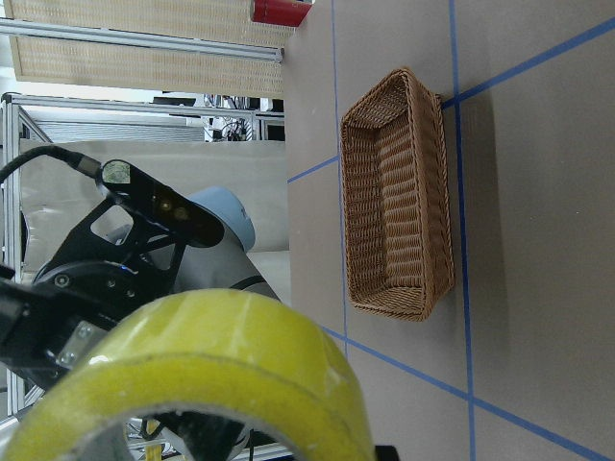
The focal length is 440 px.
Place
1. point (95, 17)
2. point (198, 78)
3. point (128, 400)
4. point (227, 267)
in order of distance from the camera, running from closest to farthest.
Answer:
1. point (128, 400)
2. point (227, 267)
3. point (95, 17)
4. point (198, 78)

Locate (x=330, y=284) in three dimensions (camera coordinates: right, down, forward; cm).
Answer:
(5.3, 13.1, 104.1)

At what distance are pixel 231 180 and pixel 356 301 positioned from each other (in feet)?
4.113

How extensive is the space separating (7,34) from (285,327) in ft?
4.576

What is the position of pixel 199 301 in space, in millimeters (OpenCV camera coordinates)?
(-29, 19, 119)

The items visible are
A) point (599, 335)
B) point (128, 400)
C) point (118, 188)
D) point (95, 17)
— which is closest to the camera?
point (128, 400)

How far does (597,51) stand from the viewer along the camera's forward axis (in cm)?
40.6

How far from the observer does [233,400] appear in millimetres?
94

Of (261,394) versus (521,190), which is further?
(521,190)

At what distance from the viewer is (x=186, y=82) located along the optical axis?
5.971 ft

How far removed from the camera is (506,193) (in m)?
0.517

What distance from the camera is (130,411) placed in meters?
0.094

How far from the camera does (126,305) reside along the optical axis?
26.7 cm

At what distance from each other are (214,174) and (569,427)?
5.330 ft

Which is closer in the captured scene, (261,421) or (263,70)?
(261,421)

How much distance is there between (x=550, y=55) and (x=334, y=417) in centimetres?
48.7

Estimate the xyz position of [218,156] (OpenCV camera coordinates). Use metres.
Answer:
(-0.378, -0.310, 1.883)

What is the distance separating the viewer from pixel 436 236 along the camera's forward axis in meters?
0.590

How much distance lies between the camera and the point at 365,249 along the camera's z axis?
773 mm

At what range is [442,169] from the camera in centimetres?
61.5

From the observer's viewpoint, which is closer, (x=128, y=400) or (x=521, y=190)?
(x=128, y=400)

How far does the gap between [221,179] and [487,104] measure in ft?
4.785

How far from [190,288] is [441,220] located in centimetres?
39.3
